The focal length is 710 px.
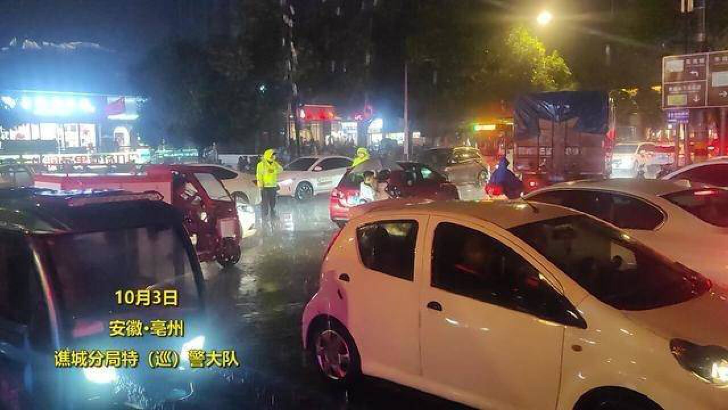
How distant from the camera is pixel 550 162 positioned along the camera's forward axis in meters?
17.9

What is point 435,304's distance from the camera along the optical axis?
509 cm

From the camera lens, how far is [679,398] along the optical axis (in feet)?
12.7

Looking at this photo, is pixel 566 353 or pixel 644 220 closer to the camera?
pixel 566 353

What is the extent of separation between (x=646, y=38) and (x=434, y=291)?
26035 millimetres

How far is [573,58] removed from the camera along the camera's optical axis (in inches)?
1451

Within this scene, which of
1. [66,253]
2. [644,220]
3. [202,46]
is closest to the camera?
[66,253]

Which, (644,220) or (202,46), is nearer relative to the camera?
(644,220)

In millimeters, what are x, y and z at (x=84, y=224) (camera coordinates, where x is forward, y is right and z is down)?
(4730, -1872, 131)

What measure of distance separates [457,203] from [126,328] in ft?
8.75

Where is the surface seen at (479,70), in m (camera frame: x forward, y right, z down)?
(33.31, 5.43, -6.32)

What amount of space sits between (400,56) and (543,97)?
1928cm

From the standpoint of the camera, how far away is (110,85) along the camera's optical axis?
4816 cm

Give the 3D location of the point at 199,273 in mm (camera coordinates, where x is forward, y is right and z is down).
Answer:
(5445, -1265, 528)

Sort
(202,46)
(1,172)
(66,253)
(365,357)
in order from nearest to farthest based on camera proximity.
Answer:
(66,253) → (365,357) → (1,172) → (202,46)

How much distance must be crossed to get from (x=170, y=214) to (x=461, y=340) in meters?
2.33

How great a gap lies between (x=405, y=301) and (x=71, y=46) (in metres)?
55.1

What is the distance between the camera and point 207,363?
543 cm

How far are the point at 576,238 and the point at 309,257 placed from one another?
8220 millimetres

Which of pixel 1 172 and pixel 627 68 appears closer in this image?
pixel 1 172

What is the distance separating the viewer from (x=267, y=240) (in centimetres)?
1524

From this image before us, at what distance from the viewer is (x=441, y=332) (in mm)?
5051

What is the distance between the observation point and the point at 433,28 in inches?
1294
